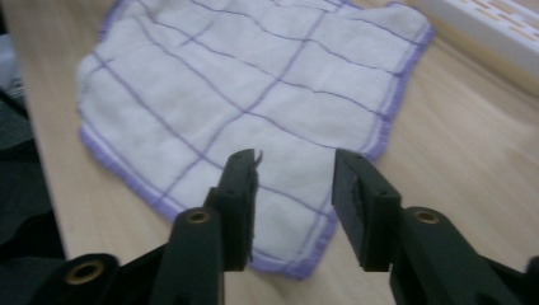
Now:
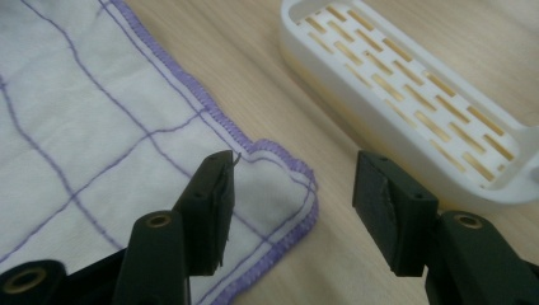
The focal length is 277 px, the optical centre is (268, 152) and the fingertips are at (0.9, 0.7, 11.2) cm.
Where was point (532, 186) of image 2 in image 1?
out of view
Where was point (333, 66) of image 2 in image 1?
[466, 9]
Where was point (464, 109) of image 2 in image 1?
out of view
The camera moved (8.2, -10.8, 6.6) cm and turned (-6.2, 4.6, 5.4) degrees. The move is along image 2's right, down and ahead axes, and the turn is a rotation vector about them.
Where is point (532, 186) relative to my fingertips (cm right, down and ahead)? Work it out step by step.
Same point in image 1: out of view, so can't triangulate
Depth by eye: about 12.0 cm
Right of the camera = (x - centre x) * depth / focal length = (532 - 268) * 12.0 / 277 = 11.4 cm
Down from the camera = (y - centre y) * depth / focal length = (186 - 152) * 12.0 / 277 = 1.5 cm
Offset = (right, down, depth) - fingertips = (11.4, 1.5, 12.0) - (0.9, 0.7, 11.2) = (10.5, 0.8, 0.8) cm
Would the fingertips close on that exact spot? no
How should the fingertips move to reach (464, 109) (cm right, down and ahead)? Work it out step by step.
Same point in image 1: out of view, so can't triangulate
Depth by eye: about 15.2 cm
Right of the camera = (x - centre x) * depth / focal length = (464 - 268) * 15.2 / 277 = 10.8 cm
Down from the camera = (y - centre y) * depth / focal length = (109 - 152) * 15.2 / 277 = -2.4 cm
Offset = (right, down, depth) - fingertips = (10.8, -2.4, 15.2) - (0.9, 0.7, 11.2) = (9.9, -3.1, 4.0) cm
Would the fingertips close on that exact spot? no
